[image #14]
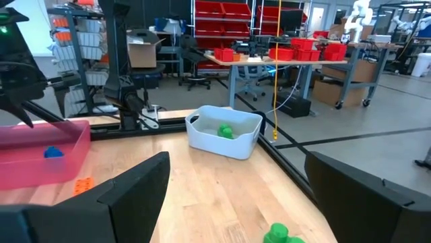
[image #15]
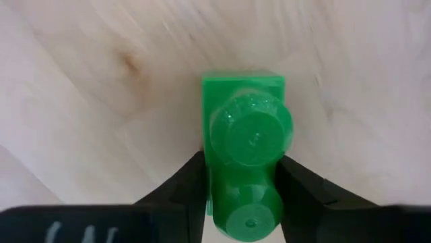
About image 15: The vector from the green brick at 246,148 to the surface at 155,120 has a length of 51 millimeters.
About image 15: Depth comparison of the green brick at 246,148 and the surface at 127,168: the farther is the surface at 127,168.
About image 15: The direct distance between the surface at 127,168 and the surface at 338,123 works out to 109 millimeters.
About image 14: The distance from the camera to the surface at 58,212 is 42 millimeters.
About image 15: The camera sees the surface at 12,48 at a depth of 90 millimeters.
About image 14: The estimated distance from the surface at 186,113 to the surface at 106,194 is 735 millimeters.
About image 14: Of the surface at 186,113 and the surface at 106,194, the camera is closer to the surface at 106,194.
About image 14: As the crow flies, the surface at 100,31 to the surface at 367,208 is 2826 millimeters.
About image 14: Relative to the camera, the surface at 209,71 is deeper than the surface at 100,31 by 1990 millimeters.
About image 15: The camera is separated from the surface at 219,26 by 91 millimeters.
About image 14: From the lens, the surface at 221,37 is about 3792 millimeters away.
